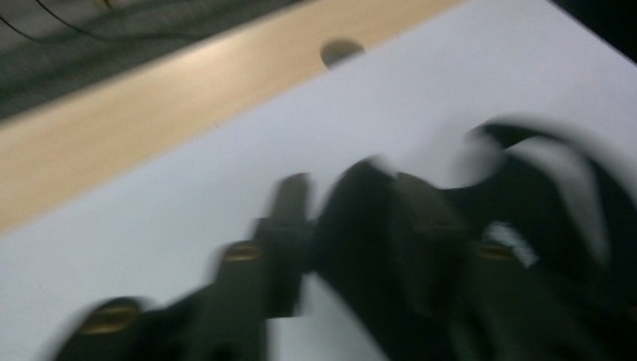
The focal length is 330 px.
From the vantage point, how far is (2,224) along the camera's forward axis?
0.240 metres

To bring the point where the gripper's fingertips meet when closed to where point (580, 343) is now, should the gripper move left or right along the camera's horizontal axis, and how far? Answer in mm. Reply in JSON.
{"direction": "right", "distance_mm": 30}

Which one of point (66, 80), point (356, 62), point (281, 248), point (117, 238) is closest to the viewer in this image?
point (281, 248)

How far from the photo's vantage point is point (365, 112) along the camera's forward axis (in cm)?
29.2

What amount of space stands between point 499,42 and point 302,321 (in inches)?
13.59

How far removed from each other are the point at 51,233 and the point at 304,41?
0.282 meters

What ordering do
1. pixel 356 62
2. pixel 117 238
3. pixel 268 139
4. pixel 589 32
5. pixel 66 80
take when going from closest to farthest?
1. pixel 117 238
2. pixel 268 139
3. pixel 356 62
4. pixel 589 32
5. pixel 66 80

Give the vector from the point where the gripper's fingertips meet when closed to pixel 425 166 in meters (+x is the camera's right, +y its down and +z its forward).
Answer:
(0.081, -0.020, 0.161)

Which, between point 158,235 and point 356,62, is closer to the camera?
point 158,235

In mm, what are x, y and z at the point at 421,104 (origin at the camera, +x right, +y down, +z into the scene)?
(95, -71, 303)

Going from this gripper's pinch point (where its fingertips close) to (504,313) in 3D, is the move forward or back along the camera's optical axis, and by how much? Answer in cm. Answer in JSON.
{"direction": "back", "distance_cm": 5.9}

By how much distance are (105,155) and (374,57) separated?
26.0cm

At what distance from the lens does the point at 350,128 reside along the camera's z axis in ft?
0.929

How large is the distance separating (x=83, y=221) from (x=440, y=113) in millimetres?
302

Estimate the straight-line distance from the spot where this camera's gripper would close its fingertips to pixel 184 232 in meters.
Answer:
0.160

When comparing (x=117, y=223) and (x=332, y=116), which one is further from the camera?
(x=332, y=116)

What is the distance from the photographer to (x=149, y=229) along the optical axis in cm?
22.9

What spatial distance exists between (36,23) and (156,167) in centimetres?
138.0

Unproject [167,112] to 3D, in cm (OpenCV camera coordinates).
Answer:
(-13.8, -6.2, 29.6)

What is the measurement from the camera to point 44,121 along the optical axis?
10.98 inches

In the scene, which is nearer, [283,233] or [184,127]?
[283,233]

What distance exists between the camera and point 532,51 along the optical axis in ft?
1.145

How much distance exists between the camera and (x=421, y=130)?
290mm

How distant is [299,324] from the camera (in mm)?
213

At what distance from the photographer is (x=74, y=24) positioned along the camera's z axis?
1175 mm

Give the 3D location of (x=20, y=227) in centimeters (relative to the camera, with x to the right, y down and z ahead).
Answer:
(-20.5, 3.3, 22.3)

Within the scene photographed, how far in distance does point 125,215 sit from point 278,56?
210mm
